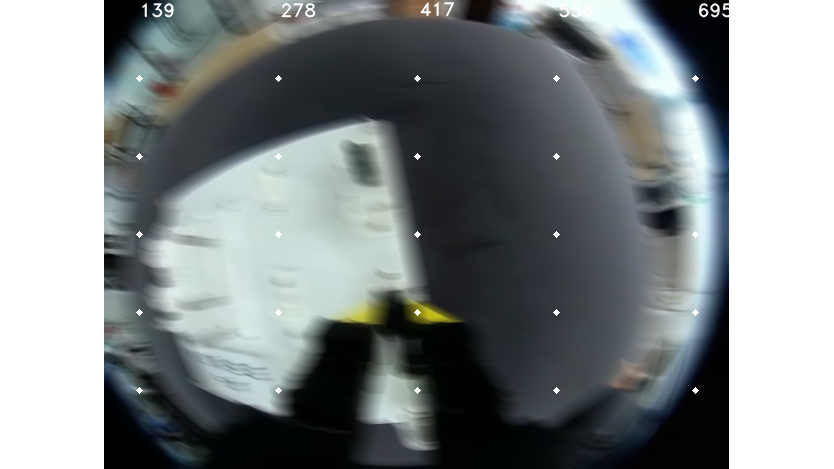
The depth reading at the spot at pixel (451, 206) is 150 millimetres.
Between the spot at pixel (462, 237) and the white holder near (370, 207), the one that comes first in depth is the white holder near (370, 207).
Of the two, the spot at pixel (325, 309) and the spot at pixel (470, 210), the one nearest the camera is the spot at pixel (325, 309).
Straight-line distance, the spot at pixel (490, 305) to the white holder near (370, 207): 115 millimetres.
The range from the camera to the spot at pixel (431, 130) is 158 millimetres.
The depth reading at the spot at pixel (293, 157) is 142 millimetres.
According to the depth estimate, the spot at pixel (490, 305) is 142 millimetres from the camera.
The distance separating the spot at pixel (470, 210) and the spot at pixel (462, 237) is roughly 21 millimetres.
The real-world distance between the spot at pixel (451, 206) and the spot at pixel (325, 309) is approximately 118 millimetres.
